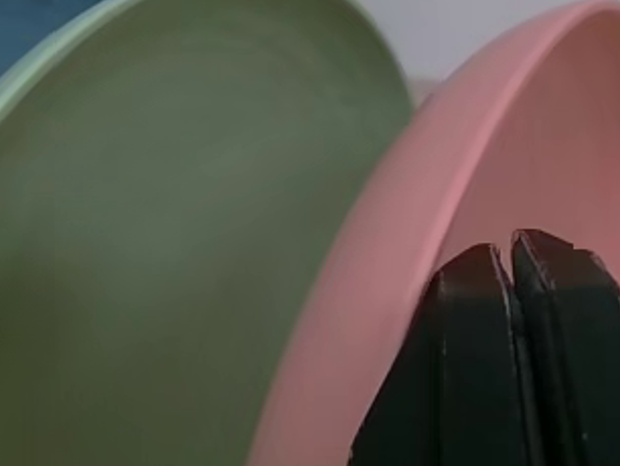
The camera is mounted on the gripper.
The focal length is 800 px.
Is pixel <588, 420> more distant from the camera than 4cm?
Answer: yes
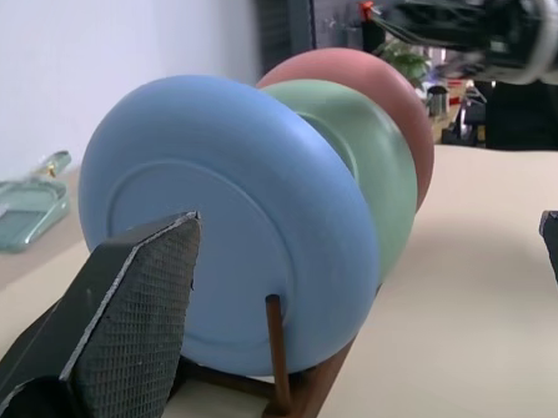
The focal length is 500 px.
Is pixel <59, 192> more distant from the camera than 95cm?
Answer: no
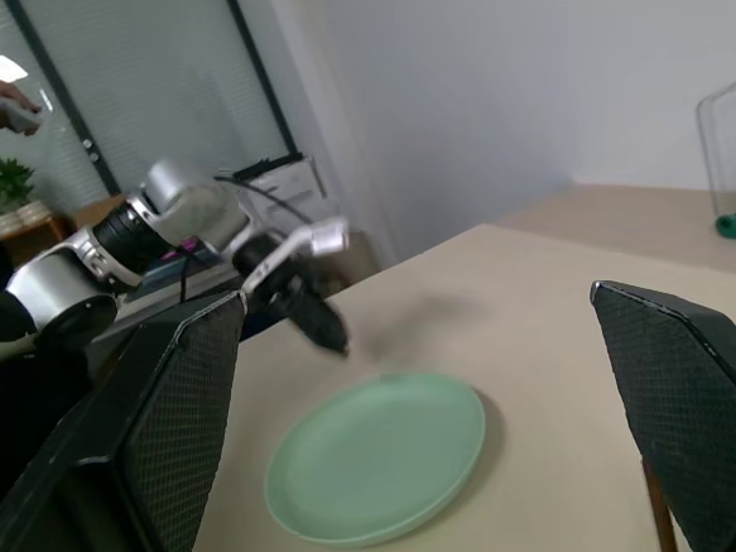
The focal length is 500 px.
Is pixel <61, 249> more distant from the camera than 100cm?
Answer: no
